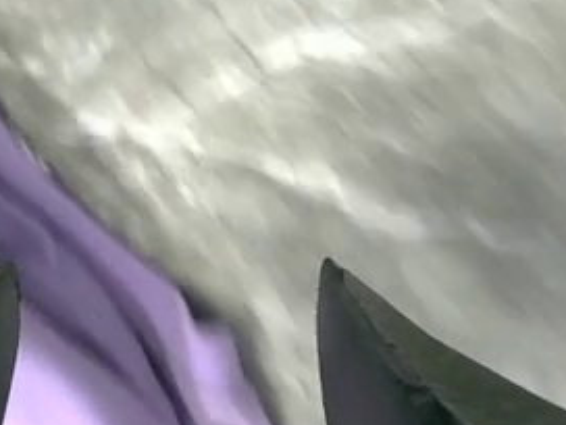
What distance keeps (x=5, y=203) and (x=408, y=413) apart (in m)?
0.177

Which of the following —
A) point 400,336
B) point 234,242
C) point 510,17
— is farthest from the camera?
point 234,242

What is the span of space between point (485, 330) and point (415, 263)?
23 mm

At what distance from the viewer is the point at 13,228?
9.20 inches

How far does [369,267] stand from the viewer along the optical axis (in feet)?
0.665

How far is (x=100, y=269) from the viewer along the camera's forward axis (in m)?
0.233

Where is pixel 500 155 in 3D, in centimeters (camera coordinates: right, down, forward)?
(4.5, -1.2, 17.8)

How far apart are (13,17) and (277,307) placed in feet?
0.341

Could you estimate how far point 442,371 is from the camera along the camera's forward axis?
0.097m

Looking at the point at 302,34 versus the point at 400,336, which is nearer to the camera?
the point at 400,336

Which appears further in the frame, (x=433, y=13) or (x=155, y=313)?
(x=155, y=313)

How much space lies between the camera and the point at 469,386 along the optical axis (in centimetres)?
9.3

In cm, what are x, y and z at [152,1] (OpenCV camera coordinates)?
(-3.1, -5.0, 19.1)

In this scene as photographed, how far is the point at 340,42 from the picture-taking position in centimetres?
17.9

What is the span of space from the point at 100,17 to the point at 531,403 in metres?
0.147

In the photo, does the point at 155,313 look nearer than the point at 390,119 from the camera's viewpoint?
No

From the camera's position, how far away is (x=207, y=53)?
0.631 feet

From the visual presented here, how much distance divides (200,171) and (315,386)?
2.64 inches

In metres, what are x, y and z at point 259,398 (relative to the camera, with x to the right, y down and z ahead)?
(-0.007, 0.053, 0.235)

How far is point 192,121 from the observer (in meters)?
0.203

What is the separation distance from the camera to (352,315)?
11.8 centimetres

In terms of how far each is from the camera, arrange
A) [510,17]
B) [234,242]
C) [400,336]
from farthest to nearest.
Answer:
1. [234,242]
2. [510,17]
3. [400,336]
